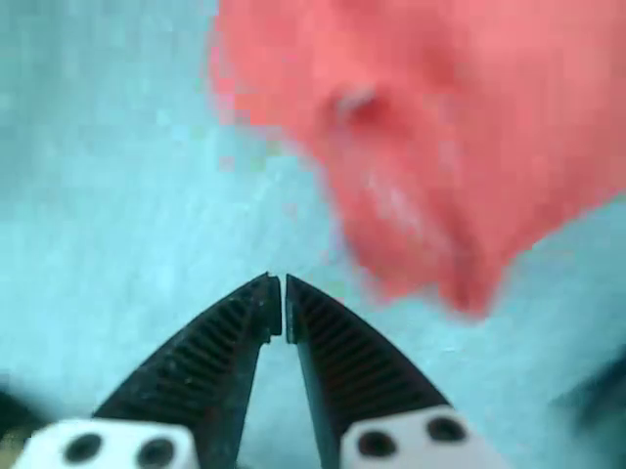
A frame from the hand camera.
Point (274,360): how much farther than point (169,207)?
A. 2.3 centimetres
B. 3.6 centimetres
B
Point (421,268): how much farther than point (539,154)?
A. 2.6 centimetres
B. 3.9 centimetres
A
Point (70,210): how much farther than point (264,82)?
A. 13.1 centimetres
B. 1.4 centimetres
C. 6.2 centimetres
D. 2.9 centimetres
D
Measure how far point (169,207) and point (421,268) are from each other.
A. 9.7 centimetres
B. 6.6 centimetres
A
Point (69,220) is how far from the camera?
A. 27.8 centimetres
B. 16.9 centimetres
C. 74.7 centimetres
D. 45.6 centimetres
B
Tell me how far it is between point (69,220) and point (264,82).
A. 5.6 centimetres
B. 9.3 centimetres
B
